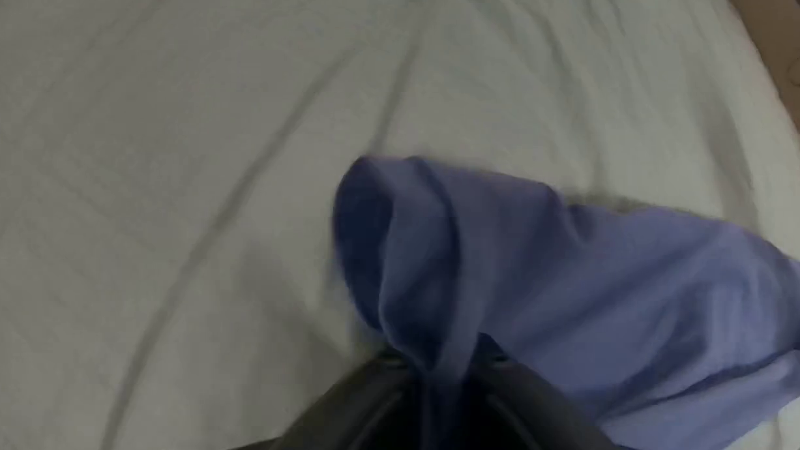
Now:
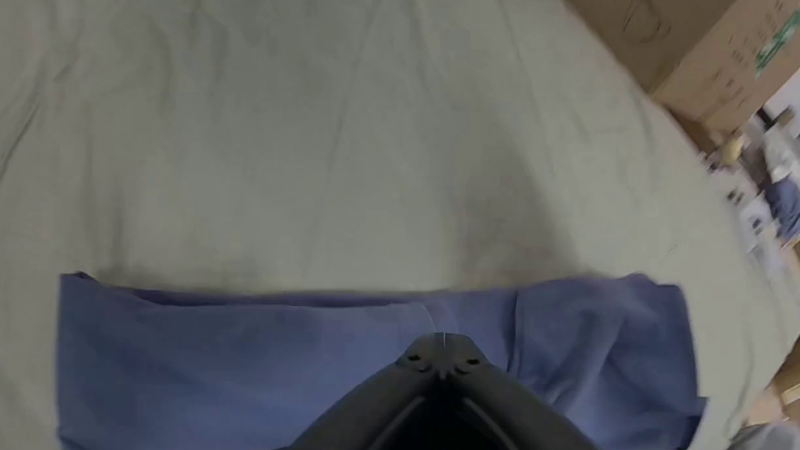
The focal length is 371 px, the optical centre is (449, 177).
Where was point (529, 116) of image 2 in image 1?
[759, 130]
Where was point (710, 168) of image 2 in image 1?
out of view
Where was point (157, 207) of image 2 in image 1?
[630, 124]
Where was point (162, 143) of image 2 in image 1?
[609, 61]
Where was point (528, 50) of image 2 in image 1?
[744, 69]
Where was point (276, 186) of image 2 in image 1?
[686, 136]
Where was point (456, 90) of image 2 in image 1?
[730, 93]
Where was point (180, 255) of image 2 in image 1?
[656, 178]
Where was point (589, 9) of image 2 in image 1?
[760, 38]
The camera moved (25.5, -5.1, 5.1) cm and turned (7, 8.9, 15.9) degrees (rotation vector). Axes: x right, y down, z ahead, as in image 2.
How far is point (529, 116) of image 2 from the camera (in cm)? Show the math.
In image 1: (759, 130)
Lens distortion: too large to triangulate
Depth: about 43.4 cm
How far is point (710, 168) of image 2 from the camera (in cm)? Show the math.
In image 1: out of view, so can't triangulate
Depth: about 68.0 cm
